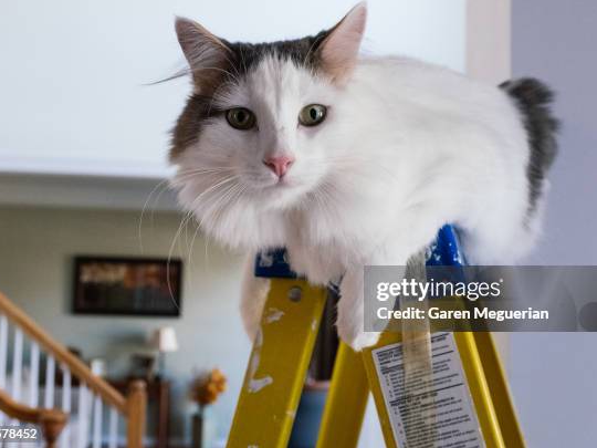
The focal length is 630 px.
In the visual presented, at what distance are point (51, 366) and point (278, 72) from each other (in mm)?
2769

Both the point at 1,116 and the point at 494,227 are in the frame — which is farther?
the point at 1,116

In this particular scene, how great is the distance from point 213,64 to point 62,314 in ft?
15.7

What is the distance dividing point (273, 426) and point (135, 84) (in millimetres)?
2197

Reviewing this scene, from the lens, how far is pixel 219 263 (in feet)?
16.3

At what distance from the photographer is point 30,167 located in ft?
10.8

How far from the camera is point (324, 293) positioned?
532 millimetres

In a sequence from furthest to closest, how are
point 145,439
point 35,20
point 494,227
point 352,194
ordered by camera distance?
point 145,439, point 35,20, point 494,227, point 352,194

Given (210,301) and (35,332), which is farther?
(210,301)

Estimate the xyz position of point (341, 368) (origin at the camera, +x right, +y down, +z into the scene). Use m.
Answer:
(0.04, 0.14, 0.62)

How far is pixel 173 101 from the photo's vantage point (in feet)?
7.75

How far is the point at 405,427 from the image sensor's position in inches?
18.8

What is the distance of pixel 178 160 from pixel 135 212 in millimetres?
4302

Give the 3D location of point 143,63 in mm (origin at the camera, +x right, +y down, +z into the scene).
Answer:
(-564, -582, 2302)

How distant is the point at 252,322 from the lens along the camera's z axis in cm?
58

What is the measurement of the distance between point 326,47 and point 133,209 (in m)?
4.17

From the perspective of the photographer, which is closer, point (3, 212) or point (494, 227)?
point (494, 227)

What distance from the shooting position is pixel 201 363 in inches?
192

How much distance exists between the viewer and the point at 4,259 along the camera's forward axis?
4872mm

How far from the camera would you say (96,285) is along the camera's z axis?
4.89m

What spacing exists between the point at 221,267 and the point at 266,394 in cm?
453

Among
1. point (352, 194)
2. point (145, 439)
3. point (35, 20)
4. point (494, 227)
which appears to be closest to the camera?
point (352, 194)

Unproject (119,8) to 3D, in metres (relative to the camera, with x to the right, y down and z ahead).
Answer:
(-0.65, -0.78, 2.31)
